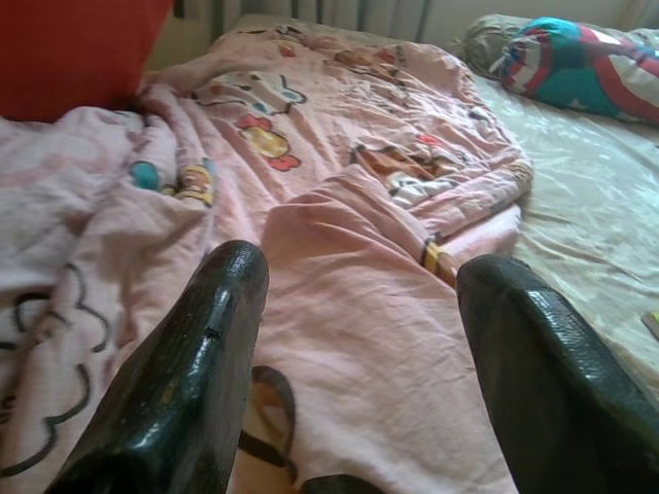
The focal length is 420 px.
the spot at pixel (522, 250) camera range	20.7 inches
the spot at pixel (440, 304) camera distance	11.8 inches
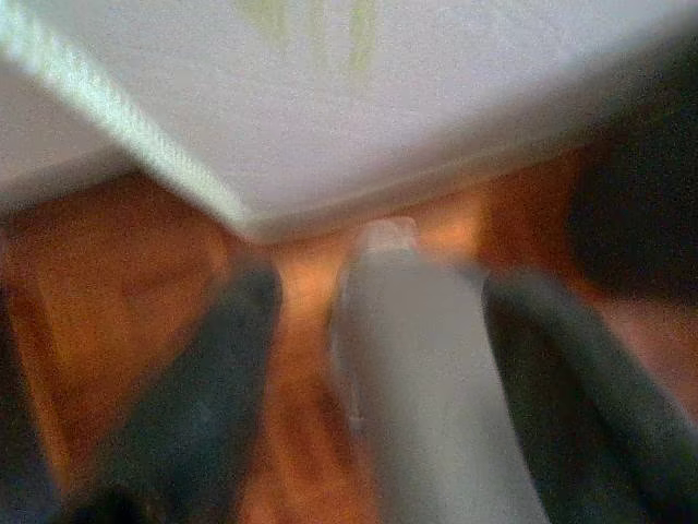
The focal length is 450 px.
the spot at pixel (534, 461) camera range	3.0 inches
the spot at pixel (218, 330) camera distance	2.8 inches
